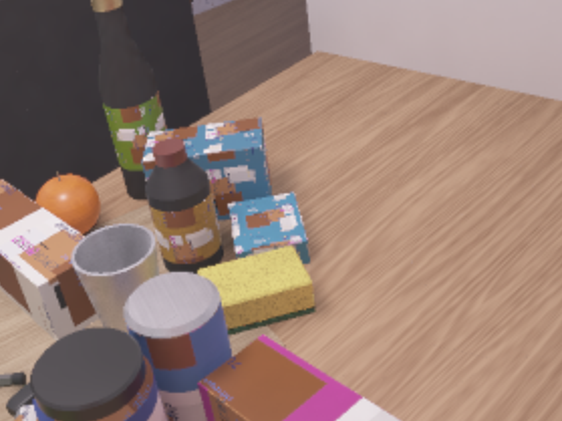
Q: Distance between the cup near x=113, y=256 and pixel x=51, y=389 please
Measure in millimetres. Return JSON.
A: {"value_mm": 212}
Q: For this photo, is the can near x=180, y=347 or the cup near x=113, y=256 closer to the camera? Return JSON.
A: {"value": "can"}
Q: What's the camera depth reading for pixel x=371, y=365, in millimetres? Return JSON.
A: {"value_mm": 614}
